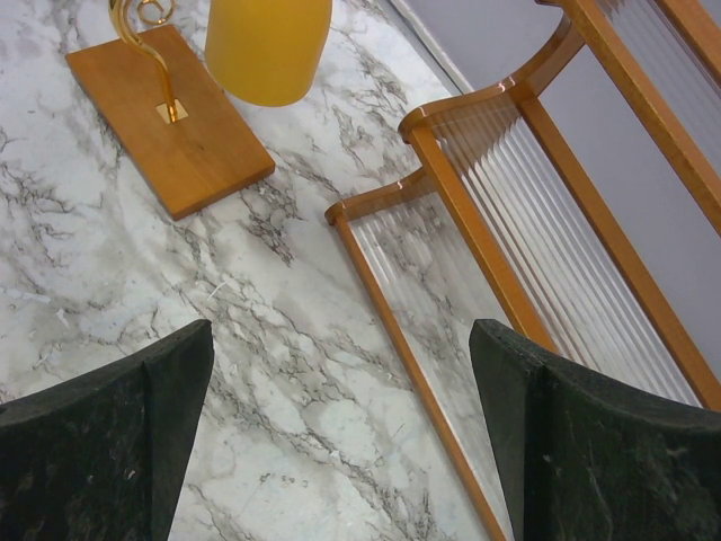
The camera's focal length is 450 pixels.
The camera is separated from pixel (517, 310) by 0.326 m.
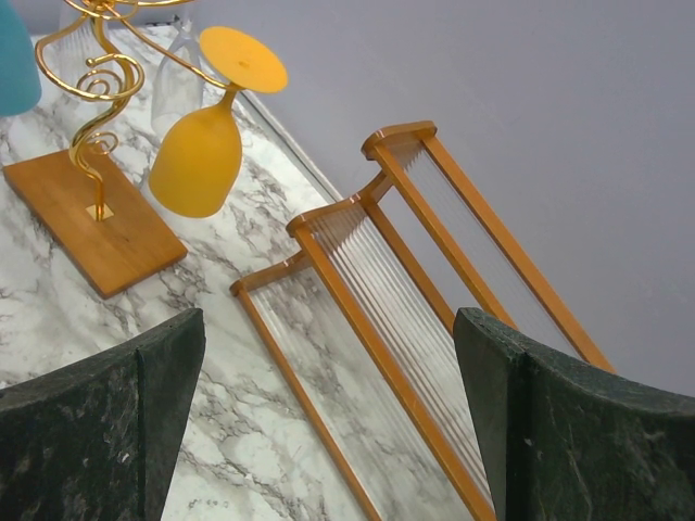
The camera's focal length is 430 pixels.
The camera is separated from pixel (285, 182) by 0.760 m.
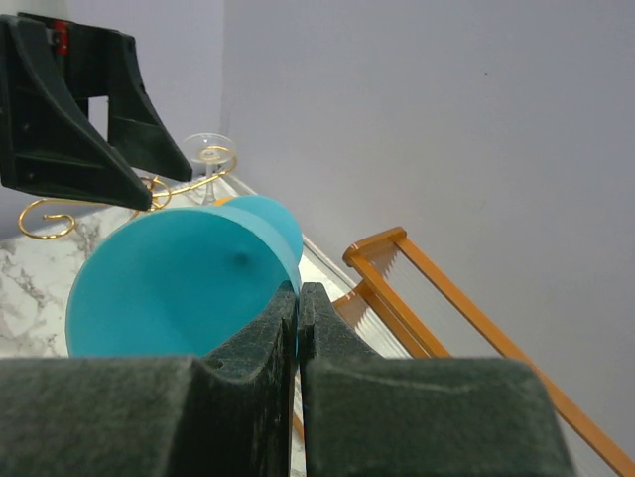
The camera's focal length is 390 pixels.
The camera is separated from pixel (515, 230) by 0.577 m.
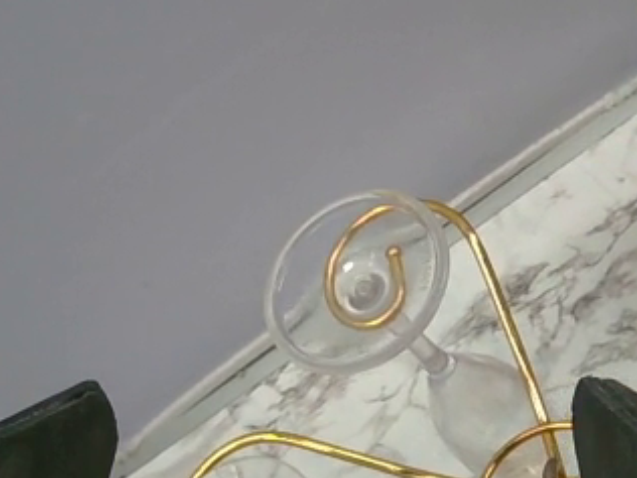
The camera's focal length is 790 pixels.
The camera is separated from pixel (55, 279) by 0.606 m.
